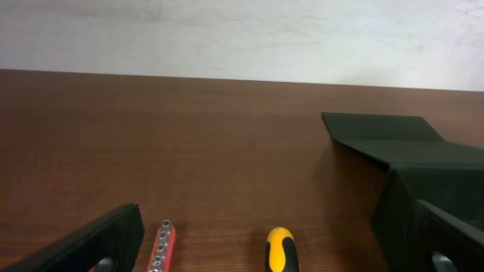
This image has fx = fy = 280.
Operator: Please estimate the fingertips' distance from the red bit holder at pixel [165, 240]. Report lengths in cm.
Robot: 20.3 centimeters.
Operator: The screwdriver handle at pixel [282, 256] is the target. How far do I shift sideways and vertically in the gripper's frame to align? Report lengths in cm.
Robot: 0.5 centimeters right; 13.6 centimeters down.
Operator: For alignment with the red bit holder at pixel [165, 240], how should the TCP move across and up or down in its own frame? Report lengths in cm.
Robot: 10.1 centimeters left; 14.0 centimeters down.
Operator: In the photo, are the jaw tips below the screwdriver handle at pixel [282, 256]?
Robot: No.
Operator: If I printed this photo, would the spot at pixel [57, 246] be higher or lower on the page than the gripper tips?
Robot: Lower.
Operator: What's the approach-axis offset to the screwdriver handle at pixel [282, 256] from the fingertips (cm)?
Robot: 8.9 centimeters.
